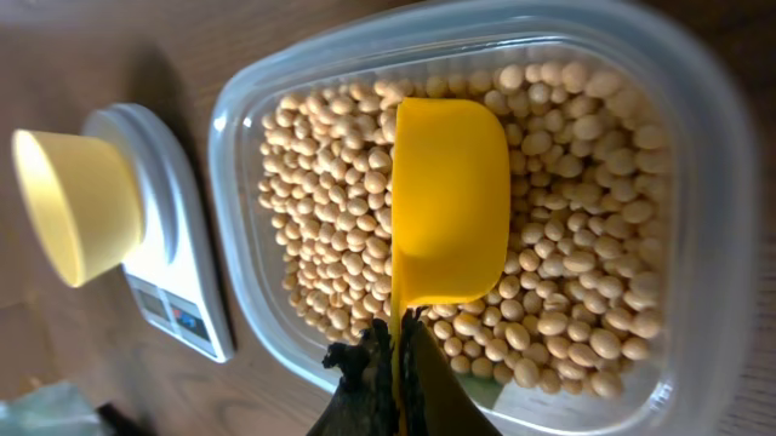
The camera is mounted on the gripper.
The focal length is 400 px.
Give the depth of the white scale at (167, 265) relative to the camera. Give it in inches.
12.6 inches
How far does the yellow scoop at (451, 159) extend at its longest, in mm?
54 millimetres
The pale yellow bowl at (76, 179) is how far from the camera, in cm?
25.6 centimetres
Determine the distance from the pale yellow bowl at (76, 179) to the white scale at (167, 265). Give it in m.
0.094 metres
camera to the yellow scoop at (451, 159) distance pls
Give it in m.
0.100 metres
